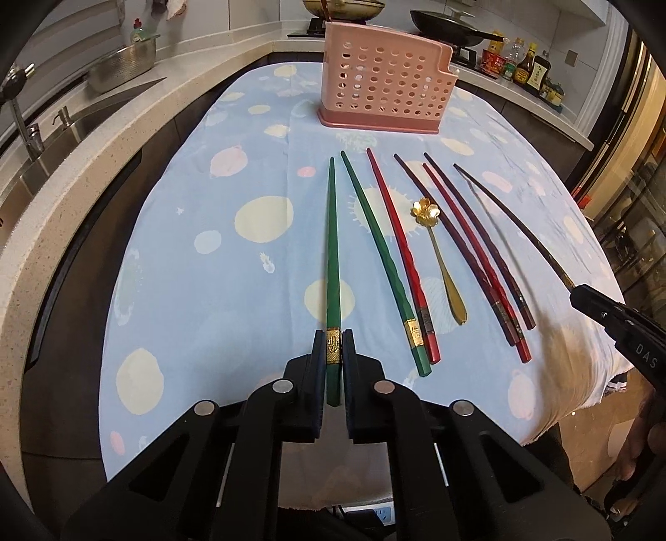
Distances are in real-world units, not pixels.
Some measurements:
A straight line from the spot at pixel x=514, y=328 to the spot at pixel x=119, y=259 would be 43.0 cm long.
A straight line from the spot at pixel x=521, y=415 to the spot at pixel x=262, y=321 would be 20.9 cm long.
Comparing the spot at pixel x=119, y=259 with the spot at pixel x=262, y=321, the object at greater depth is the spot at pixel x=119, y=259.
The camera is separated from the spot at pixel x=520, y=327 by 16.9 cm.
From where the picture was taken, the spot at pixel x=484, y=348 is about 16.3 cm away.
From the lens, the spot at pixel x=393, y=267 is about 19.1 cm away.
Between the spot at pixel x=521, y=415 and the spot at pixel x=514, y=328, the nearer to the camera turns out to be the spot at pixel x=521, y=415.
